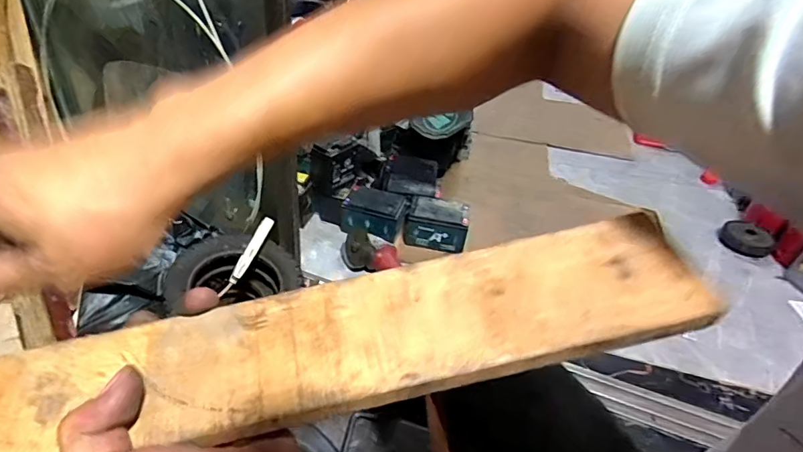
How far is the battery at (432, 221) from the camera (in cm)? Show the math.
Endpoints: (404, 218), (468, 230)
Real size ≈ 17.0 cm
Size in pixels = sqrt((468 - 404)^2 + (230 - 218)^2) = 65 px
Focal length ≈ 460 px
Distance = focal length * real size / size in pixels = 460 * 17.0 / 65 = 120.3 cm
